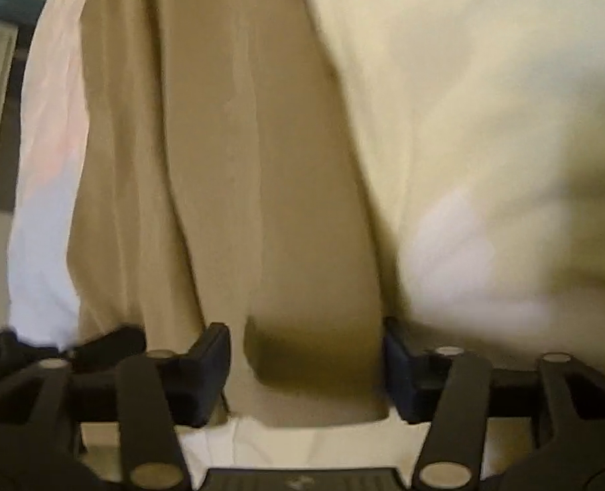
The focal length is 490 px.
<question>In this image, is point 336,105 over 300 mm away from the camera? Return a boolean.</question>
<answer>False</answer>
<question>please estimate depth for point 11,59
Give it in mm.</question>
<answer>1453 mm</answer>
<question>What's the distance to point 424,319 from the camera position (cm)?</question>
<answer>14.2 cm</answer>
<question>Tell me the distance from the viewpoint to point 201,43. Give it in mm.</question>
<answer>220 mm</answer>
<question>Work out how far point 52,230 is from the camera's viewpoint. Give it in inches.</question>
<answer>17.0 in</answer>
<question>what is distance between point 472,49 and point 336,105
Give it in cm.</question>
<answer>5.4 cm</answer>
